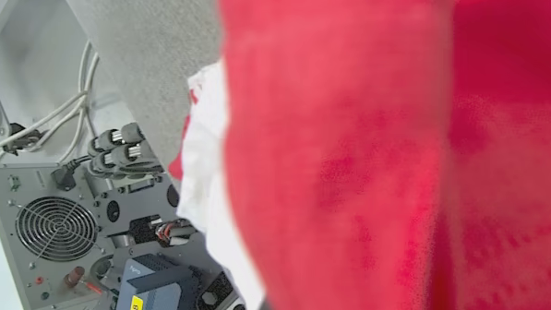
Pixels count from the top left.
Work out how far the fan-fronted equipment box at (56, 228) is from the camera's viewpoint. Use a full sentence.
Relative to the camera, the fan-fronted equipment box at (56, 228) sits at a depth of 0.751 m.
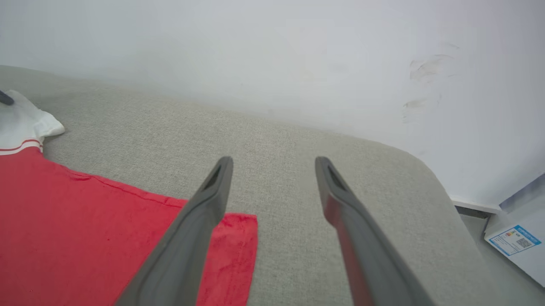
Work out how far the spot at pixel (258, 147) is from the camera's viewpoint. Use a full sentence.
Relative to the camera, the spot at pixel (258, 147) sits at a depth of 0.325 m.
